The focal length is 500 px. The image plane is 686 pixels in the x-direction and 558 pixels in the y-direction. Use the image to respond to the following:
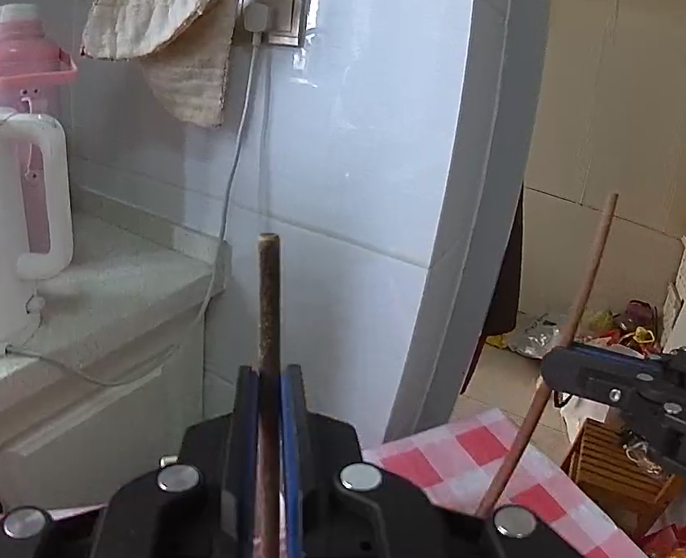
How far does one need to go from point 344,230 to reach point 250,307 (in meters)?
0.203

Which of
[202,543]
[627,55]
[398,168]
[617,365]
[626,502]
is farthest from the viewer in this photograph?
[627,55]

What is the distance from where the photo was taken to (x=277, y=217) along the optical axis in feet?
2.071

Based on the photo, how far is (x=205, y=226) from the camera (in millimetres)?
695

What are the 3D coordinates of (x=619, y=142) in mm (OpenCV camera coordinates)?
(1246, -576, 1903)

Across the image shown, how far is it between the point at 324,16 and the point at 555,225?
6.363 ft

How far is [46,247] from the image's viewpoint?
0.451m

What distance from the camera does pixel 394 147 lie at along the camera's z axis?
20.80 inches

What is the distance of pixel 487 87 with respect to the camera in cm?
57.4

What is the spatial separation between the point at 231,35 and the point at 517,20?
0.381 metres

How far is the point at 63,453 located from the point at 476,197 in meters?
0.665

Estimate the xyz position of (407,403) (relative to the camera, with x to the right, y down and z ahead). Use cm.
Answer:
(9.8, 18.6, 72.6)

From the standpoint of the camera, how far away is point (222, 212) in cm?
67.2

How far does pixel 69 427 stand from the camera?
0.549 metres

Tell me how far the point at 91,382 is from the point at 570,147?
2105 millimetres

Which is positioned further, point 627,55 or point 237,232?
point 627,55

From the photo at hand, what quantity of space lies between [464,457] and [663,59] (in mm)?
2029

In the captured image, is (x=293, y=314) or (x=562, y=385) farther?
(x=293, y=314)

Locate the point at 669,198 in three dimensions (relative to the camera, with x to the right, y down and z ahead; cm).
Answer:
(149.1, -33.7, 187.3)

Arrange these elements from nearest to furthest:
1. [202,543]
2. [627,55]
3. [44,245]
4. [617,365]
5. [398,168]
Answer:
[202,543] → [617,365] → [44,245] → [398,168] → [627,55]

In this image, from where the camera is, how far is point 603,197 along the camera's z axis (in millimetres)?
2019

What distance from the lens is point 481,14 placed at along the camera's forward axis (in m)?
0.470

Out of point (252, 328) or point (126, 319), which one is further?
point (252, 328)
